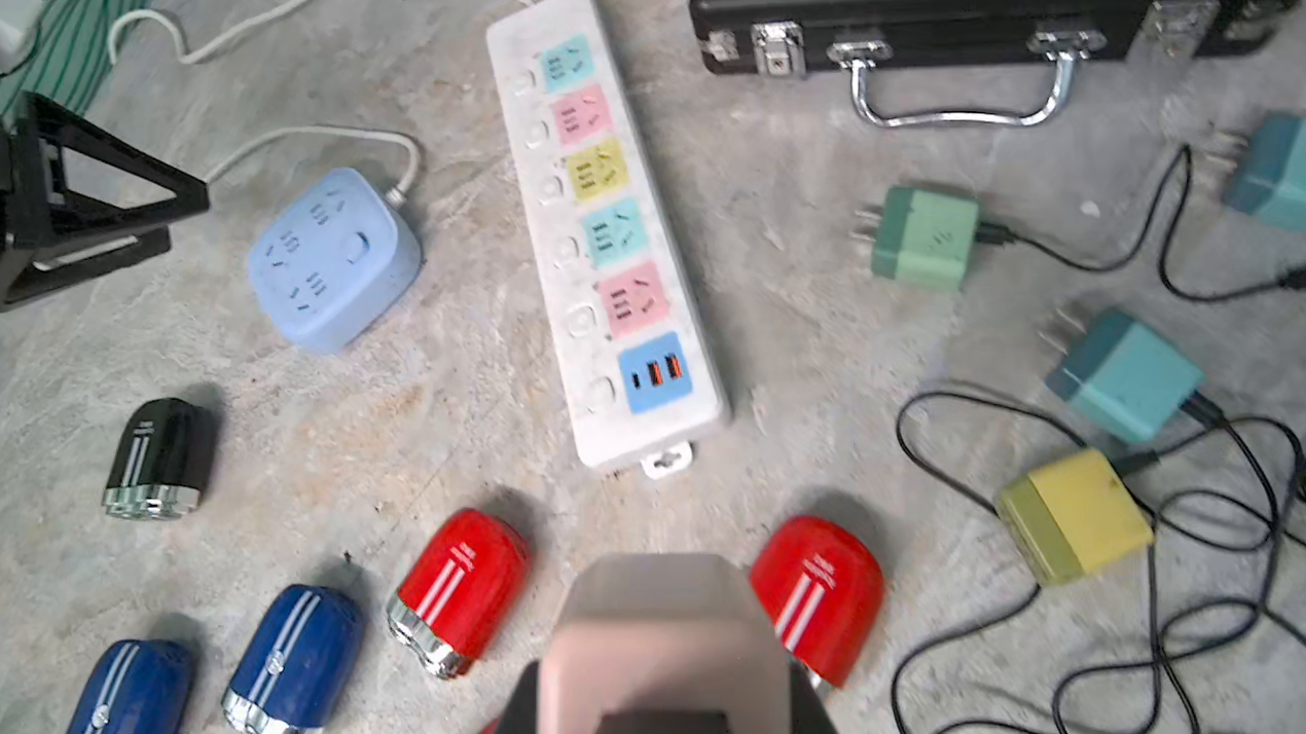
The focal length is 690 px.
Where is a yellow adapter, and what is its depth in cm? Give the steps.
Location: (1078, 523)
Opposite edges: (1022, 549), (1125, 487)
Size in pixels = √((1125 - 1022)² + (549 - 487)²) = 120 px
True size ≈ 5.0 cm
Depth = focal length · true size / size in pixels = 690 · 5.0 / 120 = 28.8 cm
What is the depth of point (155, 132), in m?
0.577
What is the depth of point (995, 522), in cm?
32.3
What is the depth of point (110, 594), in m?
0.427
